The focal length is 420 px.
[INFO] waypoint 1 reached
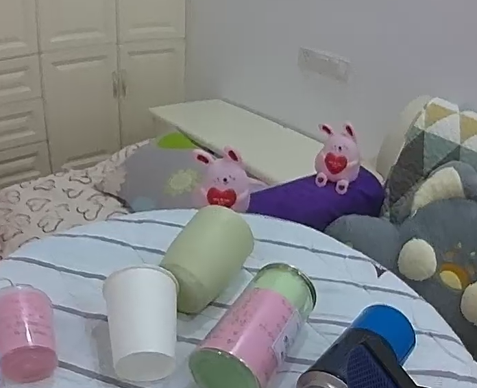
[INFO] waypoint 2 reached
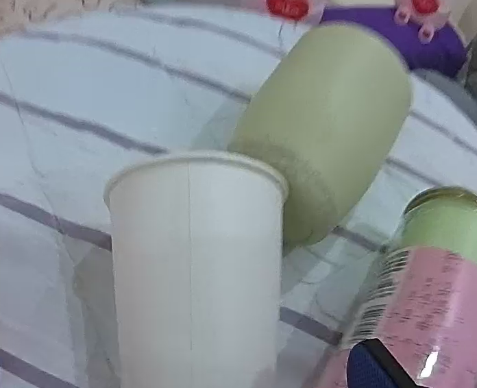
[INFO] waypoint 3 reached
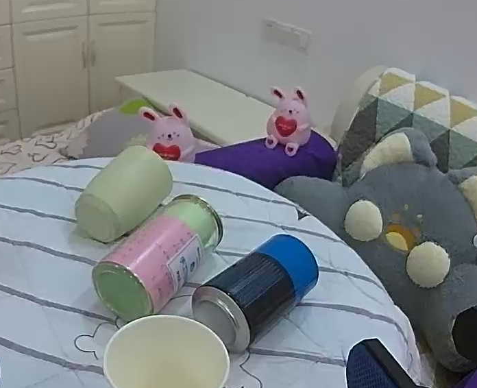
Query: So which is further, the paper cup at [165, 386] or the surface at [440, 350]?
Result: the surface at [440, 350]
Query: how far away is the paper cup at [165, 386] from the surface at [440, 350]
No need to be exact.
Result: ~665 millimeters
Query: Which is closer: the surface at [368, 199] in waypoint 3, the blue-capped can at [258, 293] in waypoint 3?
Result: the blue-capped can at [258, 293] in waypoint 3
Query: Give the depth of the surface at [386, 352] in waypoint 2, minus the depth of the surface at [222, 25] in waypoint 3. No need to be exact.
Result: -1689 millimeters
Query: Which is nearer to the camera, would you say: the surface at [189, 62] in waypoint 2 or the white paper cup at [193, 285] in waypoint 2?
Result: the white paper cup at [193, 285] in waypoint 2
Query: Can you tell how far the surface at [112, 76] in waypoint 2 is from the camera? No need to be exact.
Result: ~249 millimeters
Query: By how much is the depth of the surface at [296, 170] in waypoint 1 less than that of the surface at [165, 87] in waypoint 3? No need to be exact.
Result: 376 millimeters
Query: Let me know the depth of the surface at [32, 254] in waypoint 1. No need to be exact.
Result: ~470 millimeters
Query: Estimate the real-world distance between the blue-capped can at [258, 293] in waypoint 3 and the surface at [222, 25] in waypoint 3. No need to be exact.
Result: ~1678 millimeters
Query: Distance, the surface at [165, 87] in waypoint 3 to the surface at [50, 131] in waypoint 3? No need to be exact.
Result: ~741 millimeters
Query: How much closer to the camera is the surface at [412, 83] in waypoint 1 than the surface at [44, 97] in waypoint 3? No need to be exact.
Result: 704 millimeters
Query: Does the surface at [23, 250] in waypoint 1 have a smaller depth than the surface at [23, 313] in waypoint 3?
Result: no
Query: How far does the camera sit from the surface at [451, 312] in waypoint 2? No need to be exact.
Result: ~142 millimeters
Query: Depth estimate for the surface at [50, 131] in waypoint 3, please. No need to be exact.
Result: ~2050 millimeters
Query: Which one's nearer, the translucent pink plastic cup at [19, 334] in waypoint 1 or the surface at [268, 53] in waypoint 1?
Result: the translucent pink plastic cup at [19, 334] in waypoint 1
